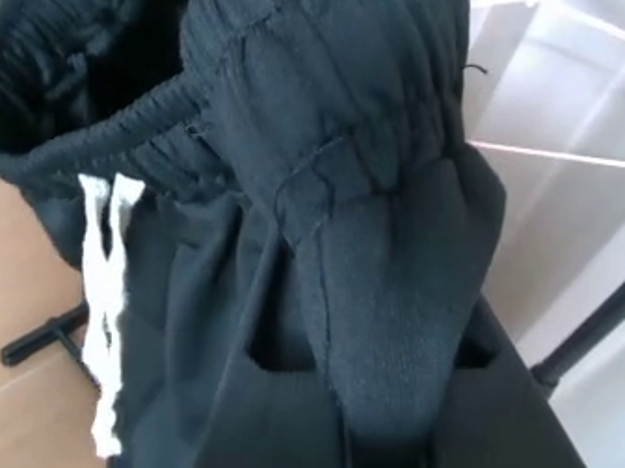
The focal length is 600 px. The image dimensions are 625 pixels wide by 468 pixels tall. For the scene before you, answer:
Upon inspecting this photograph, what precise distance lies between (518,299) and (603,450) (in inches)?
10.15

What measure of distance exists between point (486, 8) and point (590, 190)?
0.259m

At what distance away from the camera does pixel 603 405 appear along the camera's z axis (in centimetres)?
89.9

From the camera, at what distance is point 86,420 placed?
1.251 m

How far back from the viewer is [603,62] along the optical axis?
0.659 metres

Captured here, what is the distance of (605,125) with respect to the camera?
2.266 ft

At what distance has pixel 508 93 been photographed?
0.750 meters

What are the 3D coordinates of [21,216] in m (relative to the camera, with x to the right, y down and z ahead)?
(-0.763, -0.046, 1.539)

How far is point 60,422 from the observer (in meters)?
1.236

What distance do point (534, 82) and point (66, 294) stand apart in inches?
45.86

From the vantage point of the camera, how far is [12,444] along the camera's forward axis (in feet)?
3.876

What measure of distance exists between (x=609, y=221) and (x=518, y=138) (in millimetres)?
153

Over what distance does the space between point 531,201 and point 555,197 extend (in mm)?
41

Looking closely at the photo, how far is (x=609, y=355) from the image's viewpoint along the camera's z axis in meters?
0.868

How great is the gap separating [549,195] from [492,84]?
0.168 m

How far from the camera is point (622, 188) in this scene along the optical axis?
706mm

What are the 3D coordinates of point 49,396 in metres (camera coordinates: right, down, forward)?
(-0.559, 0.345, 1.262)

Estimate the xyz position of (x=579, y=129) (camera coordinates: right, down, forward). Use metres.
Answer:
(0.322, -0.127, 0.719)
